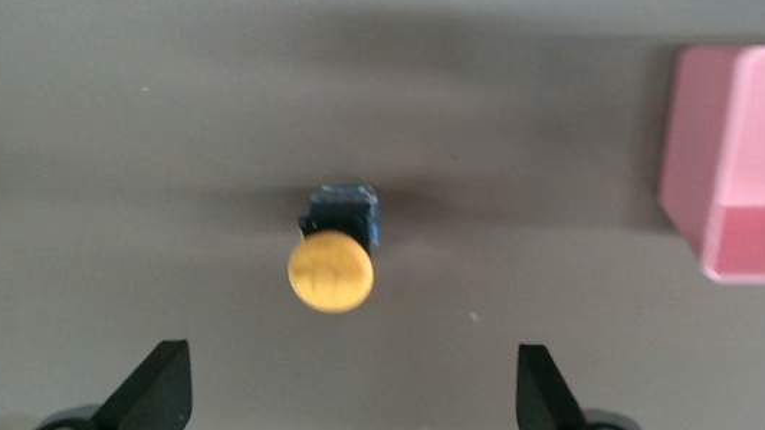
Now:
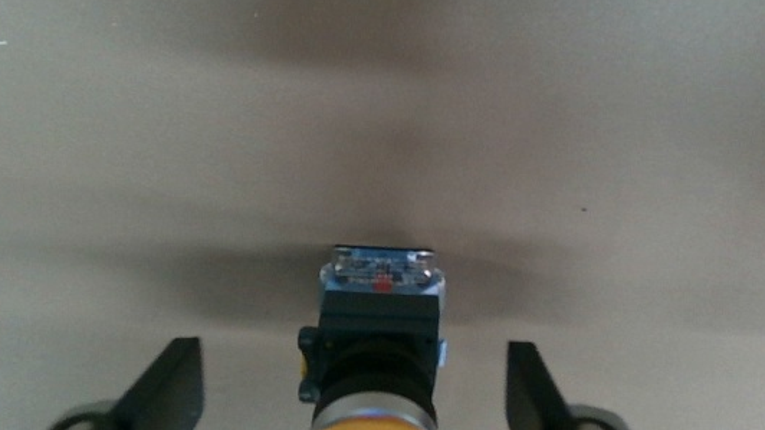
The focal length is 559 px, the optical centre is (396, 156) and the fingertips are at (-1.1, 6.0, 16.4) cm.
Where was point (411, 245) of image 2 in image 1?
[361, 182]
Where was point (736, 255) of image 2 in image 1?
[549, 180]
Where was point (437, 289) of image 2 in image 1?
[372, 201]
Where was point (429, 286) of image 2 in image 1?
[368, 200]
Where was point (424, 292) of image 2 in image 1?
[365, 202]
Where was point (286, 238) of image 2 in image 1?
[292, 180]
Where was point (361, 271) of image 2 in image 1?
[333, 195]
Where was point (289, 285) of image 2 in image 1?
[293, 208]
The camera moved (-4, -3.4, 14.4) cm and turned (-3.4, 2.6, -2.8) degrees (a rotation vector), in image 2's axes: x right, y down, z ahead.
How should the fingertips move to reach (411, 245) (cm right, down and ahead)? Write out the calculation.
In image 1: (361, 182)
Lens distortion: small
Without the rotation = (361, 182) rotated by (3.4, -2.6, 2.8) degrees = (335, 146)
Disparity in y = 146 - 245 = -99 px
Pixels from centre = 146 - 156 = -10 px
Depth = (focal length * move down - pixels from centre * move ahead) / disparity = (559 * (-3.4) - (-10) * 14.4) / (-99) = (-1900.6 - (-144)) / (-99) = -1756.6 / (-99) = 17.7 cm
Right of the camera = (x - centre x) * depth / focal length = (411 - 396) * 17.7 / 559 = 0.5 cm
Down from the camera = (y - centre y) * depth / focal length = (245 - 156) * 17.7 / 559 = 2.8 cm
From the fingertips = (right, down, depth) - fingertips = (0.5, 2.8, 17.7) - (-1.1, 6.0, 16.4) = (1.6, -3.2, 1.3) cm
Would closing now pinch that exact spot? no
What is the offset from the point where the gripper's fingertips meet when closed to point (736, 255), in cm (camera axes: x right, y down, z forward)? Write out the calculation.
In image 1: (549, 180)
Lens distortion: small
Without the rotation = (549, 180) rotated by (3.4, -2.6, 2.8) degrees = (521, 153)
Disparity in x = 521 - 736 = -215 px
Pixels from centre = 521 - 396 = 125 px
Depth = (focal length * move right - pixels from centre * move ahead) / disparity = (559 * (-4) - 125 * 14.4) / (-215) = (-2236 - 1800) / (-215) = -4036 / (-215) = 18.8 cm
Right of the camera ≈ 11.6 cm
Down from the camera ≈ 3.4 cm
From the fingertips = (right, down, depth) - fingertips = (11.6, 3.4, 18.8) - (-1.1, 6.0, 16.4) = (12.7, -2.6, 2.4) cm
Would closing now pinch that exact spot? no
